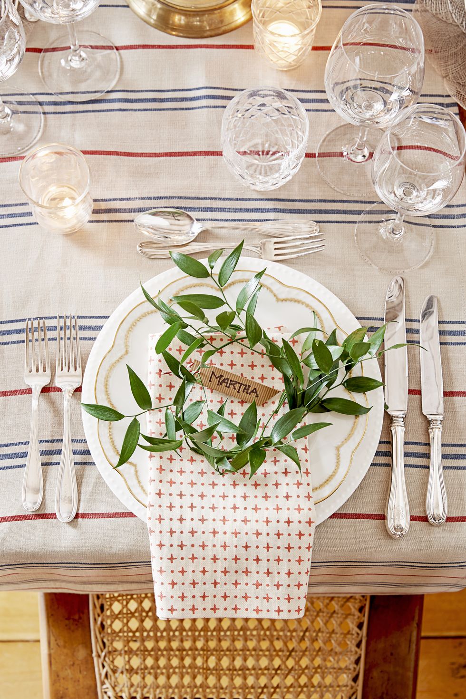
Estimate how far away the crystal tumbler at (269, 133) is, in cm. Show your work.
Edge pixels: (264, 88), (264, 191)
True size ≈ 14.5 cm
Apparent size = 191 - 88 = 103 px
Focal length ≈ 580 px
Distance from the camera = focal length × true size / apparent size = 580 × 14.5 / 103 = 81.7 cm
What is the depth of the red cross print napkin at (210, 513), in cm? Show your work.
Edge pixels: (231, 344), (230, 618)
True size ≈ 29.8 cm
Apparent size = √((231 - 230)² + (618 - 344)²) = 274 px
Distance from the camera = focal length × true size / apparent size = 580 × 29.8 / 274 = 63.1 cm
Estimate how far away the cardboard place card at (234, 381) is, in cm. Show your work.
Edge pixels: (191, 367), (273, 397)
True size ≈ 10.2 cm
Apparent size = √((273 - 191)² + (397 - 367)²) = 87 px
Distance from the camera = focal length × true size / apparent size = 580 × 10.2 / 87 = 68.0 cm
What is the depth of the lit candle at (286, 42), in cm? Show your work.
Edge pixels: (284, 20), (284, 70)
True size ≈ 7.2 cm
Apparent size = 70 - 20 = 50 px
Distance from the camera = focal length × true size / apparent size = 580 × 7.2 / 50 = 83.5 cm
